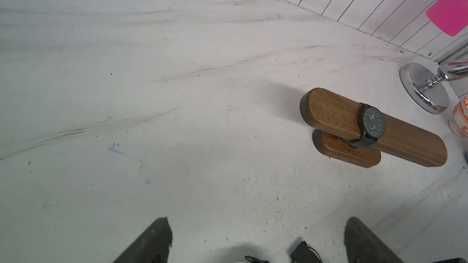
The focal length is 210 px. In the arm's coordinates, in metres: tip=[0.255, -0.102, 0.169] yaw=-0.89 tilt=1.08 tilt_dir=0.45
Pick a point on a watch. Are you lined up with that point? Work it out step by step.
Watch: at (369, 119)
Spot straight below the gripper: (195, 239)
Gap right in the picture ≈ 0.190 m
Gap up in the picture ≈ 0.128 m
Picture right, in the arm's axes = (cos(yaw), sin(yaw)) = (cos(-0.89), sin(-0.89)) = (0.629, -0.777)
Picture up, in the arm's axes = (-sin(yaw), cos(yaw)) = (0.777, 0.629)
Move = gap right · picture right + gap up · picture up = 0.190 · (0.629, -0.777) + 0.128 · (0.777, 0.629) = (0.219, -0.067) m
Goal = tip + move = (0.255, -0.102) + (0.219, -0.067) = (0.474, -0.169) m
Length of the move = √(0.219² + (-0.067)²) = 0.229 m
Lined up (within 0.02 m)? 0.229 ≥ 0.02, so no
